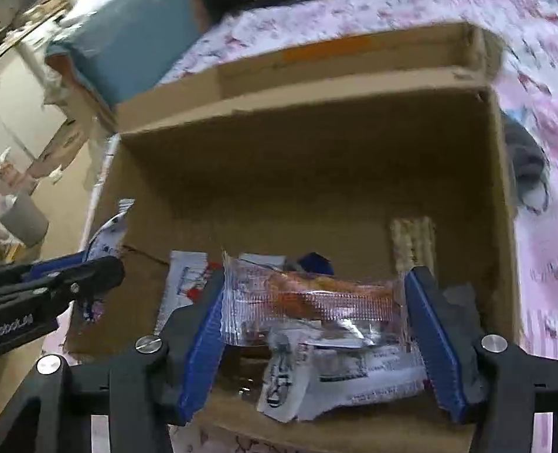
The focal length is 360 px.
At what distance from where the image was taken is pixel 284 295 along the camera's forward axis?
123mm

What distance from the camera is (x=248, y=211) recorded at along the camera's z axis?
0.32 m

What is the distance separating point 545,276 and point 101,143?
2.723 ft

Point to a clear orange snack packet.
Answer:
[316,303]

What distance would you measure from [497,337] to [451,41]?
1.033ft

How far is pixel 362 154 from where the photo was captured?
24.2 cm

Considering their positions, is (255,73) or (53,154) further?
(53,154)

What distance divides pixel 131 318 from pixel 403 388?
22.2 centimetres

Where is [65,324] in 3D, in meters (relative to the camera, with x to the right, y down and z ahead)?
(-0.265, 0.127, 0.381)

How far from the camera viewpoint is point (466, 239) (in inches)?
8.93

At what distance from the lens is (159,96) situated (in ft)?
1.06

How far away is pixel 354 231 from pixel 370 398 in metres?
0.13

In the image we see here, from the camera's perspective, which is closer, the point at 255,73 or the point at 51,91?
the point at 255,73

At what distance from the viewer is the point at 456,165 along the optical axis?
0.752 feet

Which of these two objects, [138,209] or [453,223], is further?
[138,209]

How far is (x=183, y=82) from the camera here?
353 millimetres

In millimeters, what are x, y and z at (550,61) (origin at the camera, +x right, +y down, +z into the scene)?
(326, -192, 311)

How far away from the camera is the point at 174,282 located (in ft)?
1.03
